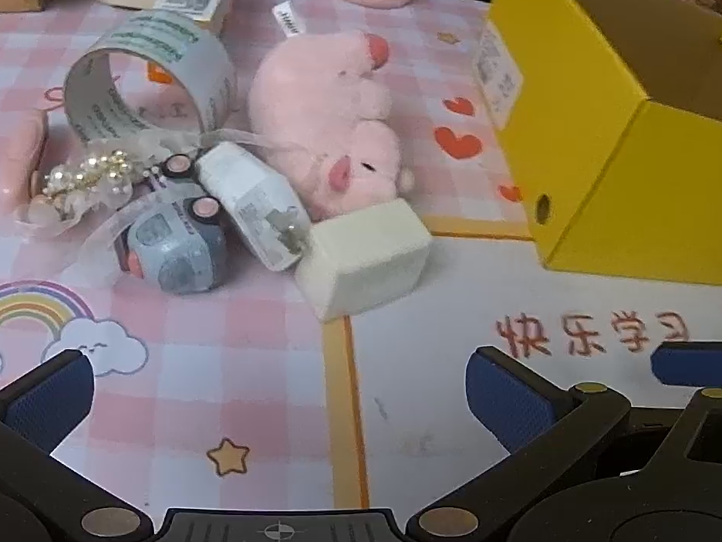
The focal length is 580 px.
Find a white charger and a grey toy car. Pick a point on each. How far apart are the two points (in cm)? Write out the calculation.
White charger: pixel (254, 203), depth ≈ 24.0 cm
Grey toy car: pixel (177, 249), depth ≈ 23.7 cm
Difference across the image ≈ 3.7 cm
Depth difference = 24.0 - 23.7 = 0.3 cm
Distance = √(difference across the image² + depth difference²) = √(3.7² + 0.3²) = 3.7 cm
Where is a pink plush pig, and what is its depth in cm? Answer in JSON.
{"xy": [327, 122], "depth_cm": 27.6}
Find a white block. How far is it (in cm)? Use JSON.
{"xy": [366, 257], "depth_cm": 24.2}
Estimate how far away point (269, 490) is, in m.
0.204
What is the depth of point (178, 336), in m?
0.248
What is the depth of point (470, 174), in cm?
35.3
